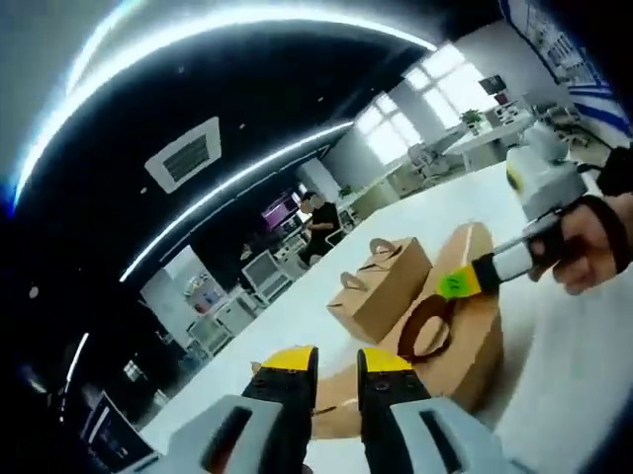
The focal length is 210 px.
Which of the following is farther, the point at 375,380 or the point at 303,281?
the point at 303,281

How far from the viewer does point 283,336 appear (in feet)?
1.885

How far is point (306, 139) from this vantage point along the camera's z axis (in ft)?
13.235

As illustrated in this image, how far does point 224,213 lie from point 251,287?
3250 mm

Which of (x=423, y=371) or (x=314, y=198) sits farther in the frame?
(x=314, y=198)

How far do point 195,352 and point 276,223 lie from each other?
8.584ft

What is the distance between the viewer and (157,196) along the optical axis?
1.962 meters

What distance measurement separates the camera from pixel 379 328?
296 mm

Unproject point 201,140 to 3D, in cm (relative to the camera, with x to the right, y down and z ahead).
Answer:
(-146.0, -125.9, 173.7)

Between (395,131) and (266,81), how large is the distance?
374.4 centimetres

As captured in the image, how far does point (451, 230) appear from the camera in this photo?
455 millimetres

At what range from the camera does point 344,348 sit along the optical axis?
1.176ft

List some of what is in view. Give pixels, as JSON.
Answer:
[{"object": "white table", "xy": [584, 396]}]

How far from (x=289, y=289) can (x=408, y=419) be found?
3.272 feet

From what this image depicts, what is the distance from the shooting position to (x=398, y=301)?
1.044 ft

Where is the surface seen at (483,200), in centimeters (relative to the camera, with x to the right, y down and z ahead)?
(41.2, -14.4, 45.0)

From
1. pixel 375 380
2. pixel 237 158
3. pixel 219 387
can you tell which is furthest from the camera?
pixel 237 158

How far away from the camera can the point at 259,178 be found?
4.904 m
